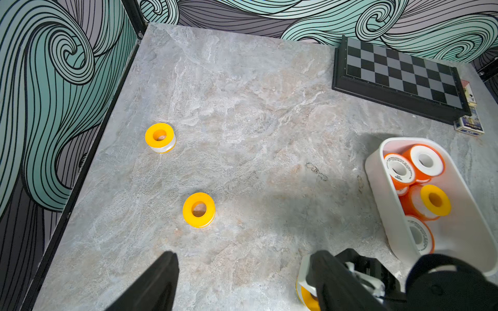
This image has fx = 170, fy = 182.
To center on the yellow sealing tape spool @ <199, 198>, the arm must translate left.
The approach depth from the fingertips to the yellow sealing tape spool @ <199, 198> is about twenty-one centimetres.
